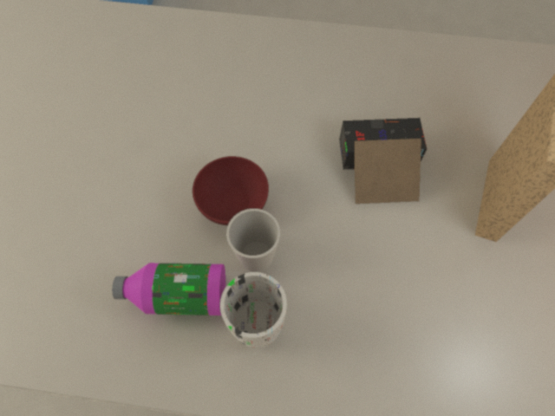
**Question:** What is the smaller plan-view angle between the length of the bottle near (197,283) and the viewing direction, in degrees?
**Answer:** Approx. 89 deg.

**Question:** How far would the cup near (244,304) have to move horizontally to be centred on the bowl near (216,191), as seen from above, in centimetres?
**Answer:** Approx. 18.5 centimeters.

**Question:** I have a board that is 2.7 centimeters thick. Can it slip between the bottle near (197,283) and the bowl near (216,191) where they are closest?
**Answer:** Yes.

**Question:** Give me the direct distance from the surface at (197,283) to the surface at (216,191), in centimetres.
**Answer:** Approx. 17.2 centimeters.

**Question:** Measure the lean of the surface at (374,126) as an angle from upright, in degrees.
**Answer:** Approx. 90 deg.

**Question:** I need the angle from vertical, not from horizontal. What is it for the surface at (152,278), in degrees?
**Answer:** Approx. 85 deg.

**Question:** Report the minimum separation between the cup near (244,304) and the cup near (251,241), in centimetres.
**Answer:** Approx. 2.3 centimeters.

